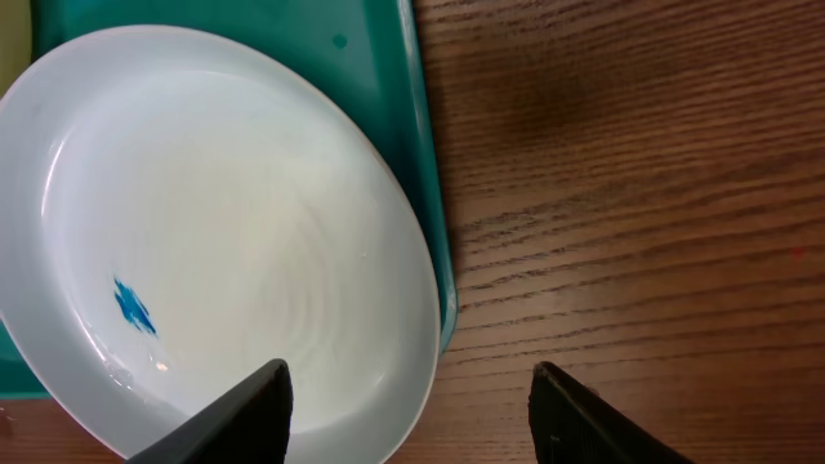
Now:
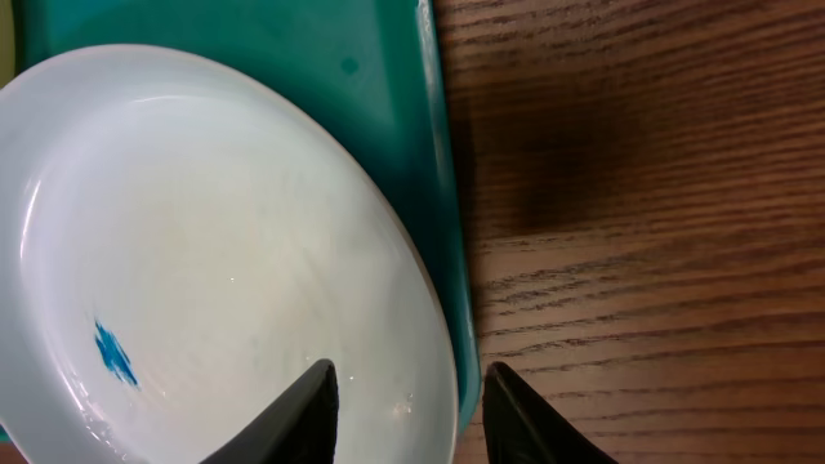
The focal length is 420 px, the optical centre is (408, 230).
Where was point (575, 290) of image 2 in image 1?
[533, 228]
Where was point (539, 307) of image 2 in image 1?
[504, 244]
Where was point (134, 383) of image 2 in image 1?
[153, 332]
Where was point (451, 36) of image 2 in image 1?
[426, 16]
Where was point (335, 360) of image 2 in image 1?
[334, 298]
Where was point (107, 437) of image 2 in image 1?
[129, 383]
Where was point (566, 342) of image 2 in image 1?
[527, 273]
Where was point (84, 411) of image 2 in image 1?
[106, 361]
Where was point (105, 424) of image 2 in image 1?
[126, 372]
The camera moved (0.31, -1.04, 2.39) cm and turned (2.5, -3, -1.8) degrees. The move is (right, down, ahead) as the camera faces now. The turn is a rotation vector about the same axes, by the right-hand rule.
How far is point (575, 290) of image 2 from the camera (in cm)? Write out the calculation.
In image 1: (533, 228)
Lens distortion: small
Corrected for the turn = (533, 228) rotated by (-2.5, 3, 1.8) degrees = (557, 251)
Shift in y = 251 - 290 = -39 px
Pixels from centre = 251 - 230 = 21 px
Depth = (focal length · move down - pixels from centre · move ahead) / shift = (420 · (-1.04) - 21 · 2.39) / (-39) = (-436.8 - 50.19) / (-39) = -486.99 / (-39) = 12.5 cm
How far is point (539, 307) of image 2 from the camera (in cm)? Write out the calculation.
In image 1: (504, 244)
Lens distortion: small
Corrected for the turn = (504, 244) rotated by (-2.5, 3, 1.8) degrees = (527, 266)
Shift in y = 266 - 307 = -41 px
Pixels from centre = 266 - 230 = 36 px
Depth = (focal length · move down - pixels from centre · move ahead) / shift = (420 · (-1.04) - 36 · 2.39) / (-41) = (-436.8 - 86.04) / (-41) = -522.84 / (-41) = 12.8 cm
